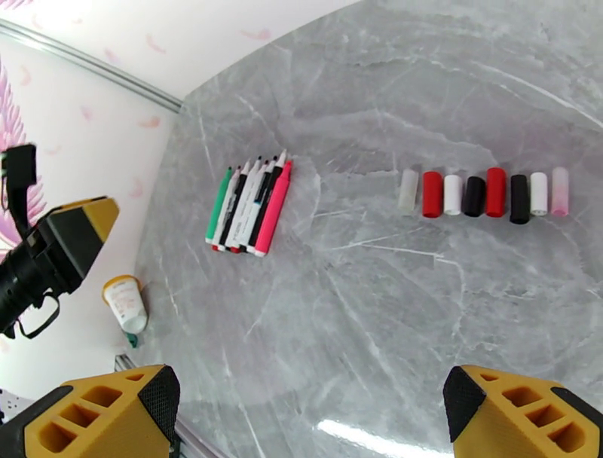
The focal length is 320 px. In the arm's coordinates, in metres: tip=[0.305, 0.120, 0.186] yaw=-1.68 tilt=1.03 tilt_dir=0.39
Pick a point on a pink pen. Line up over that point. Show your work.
Pink pen: at (277, 199)
Spot straight below the gripper: (454, 357)
Error right in the image ~ -0.185 m
Error up in the image ~ 0.192 m
Image right, in the arm's axes = (cos(yaw), sin(yaw)) = (cos(-1.68), sin(-1.68)) = (-0.109, -0.994)
Image up, in the arm's axes = (-sin(yaw), cos(yaw)) = (0.994, -0.109)
Move = error right * image right + error up * image up = -0.185 * (-0.109, -0.994) + 0.192 * (0.994, -0.109) = (0.211, 0.163) m
New position = tip + move = (0.305, 0.120) + (0.211, 0.163) = (0.516, 0.283) m
Distance to move = sqrt(0.211**2 + 0.163**2) = 0.267 m
Lined up already (within 0.02 m)? 0.267 >= 0.02, so no
